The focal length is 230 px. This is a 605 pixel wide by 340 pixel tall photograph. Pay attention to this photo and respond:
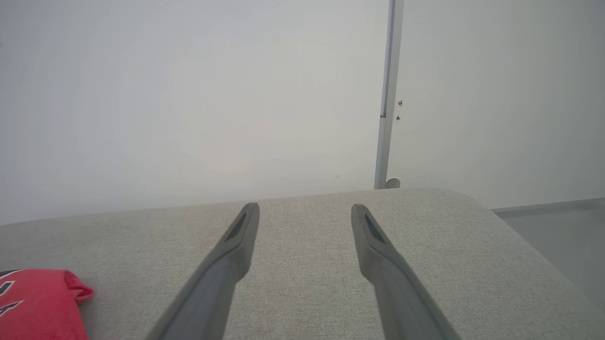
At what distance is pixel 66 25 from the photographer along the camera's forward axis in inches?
16.39

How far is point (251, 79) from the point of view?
1.598ft

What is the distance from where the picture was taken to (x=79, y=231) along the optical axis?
0.41 m

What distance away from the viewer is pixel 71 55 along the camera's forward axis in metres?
0.44

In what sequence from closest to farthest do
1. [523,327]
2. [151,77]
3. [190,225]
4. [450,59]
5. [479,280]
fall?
1. [523,327]
2. [479,280]
3. [190,225]
4. [151,77]
5. [450,59]

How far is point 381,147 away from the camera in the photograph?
61.0cm

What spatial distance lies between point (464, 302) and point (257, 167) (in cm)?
46.3

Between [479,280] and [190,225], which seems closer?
[479,280]

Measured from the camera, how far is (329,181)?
61.0 centimetres

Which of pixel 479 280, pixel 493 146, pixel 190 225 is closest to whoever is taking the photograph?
pixel 479 280

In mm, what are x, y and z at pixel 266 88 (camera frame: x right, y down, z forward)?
(-75, -171, 497)

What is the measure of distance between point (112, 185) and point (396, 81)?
73.6cm

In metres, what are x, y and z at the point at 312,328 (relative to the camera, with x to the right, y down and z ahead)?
(0.010, 0.159, 0.231)

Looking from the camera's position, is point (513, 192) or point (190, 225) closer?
point (190, 225)

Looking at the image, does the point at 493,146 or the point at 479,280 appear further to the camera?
the point at 493,146

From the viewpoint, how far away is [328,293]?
26.1cm

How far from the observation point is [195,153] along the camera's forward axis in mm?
551

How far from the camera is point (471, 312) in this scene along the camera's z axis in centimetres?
23.2

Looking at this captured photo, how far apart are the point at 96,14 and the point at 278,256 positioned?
1.784ft

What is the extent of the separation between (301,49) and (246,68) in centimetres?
11.8

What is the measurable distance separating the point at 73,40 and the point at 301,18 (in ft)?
1.45

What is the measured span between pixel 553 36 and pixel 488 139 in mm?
283

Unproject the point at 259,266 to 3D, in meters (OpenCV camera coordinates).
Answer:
(-0.054, 0.126, 0.300)
